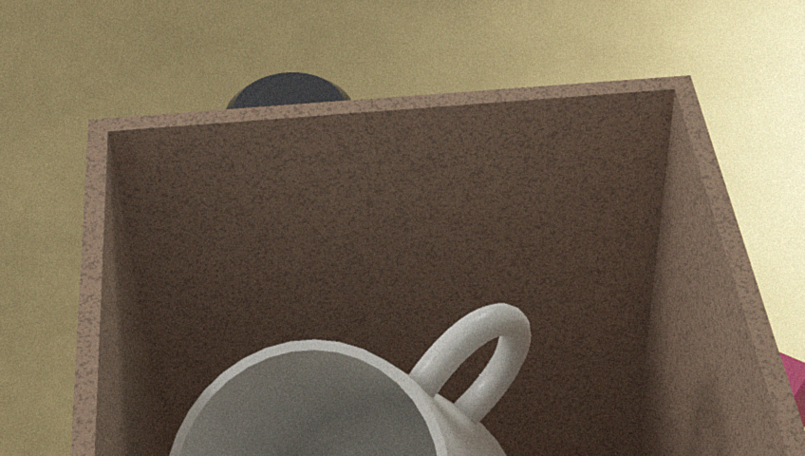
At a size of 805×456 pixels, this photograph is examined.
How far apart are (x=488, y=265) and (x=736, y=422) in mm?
132

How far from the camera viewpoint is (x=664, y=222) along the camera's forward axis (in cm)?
63.3

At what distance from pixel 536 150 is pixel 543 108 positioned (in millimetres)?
18

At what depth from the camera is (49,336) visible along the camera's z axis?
822mm

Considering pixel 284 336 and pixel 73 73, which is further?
pixel 73 73

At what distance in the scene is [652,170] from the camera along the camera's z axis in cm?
62.2

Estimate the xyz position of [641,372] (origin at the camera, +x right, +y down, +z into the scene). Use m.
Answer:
(0.092, 0.056, 0.696)

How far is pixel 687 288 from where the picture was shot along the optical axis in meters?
0.602

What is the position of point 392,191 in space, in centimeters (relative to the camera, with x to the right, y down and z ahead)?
(-0.3, -1.3, 61.8)

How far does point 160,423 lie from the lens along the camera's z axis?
0.691 metres

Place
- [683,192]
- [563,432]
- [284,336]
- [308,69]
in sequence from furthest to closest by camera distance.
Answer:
1. [308,69]
2. [563,432]
3. [284,336]
4. [683,192]

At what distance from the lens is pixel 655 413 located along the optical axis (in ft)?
2.226

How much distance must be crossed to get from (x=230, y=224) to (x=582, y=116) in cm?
12.6

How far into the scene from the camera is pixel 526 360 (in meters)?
0.685

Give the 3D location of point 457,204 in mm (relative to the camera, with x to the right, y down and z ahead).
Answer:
(19, -8, 625)

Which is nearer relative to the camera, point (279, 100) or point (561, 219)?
point (561, 219)

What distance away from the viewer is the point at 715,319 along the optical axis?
56.3cm

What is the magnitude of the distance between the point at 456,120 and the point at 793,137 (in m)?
0.358

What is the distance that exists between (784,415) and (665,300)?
0.483 feet

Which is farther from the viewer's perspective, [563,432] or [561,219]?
[563,432]

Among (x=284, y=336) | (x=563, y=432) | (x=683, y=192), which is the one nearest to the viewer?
(x=683, y=192)

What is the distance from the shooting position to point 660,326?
0.656m

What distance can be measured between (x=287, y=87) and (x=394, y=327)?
0.125 meters
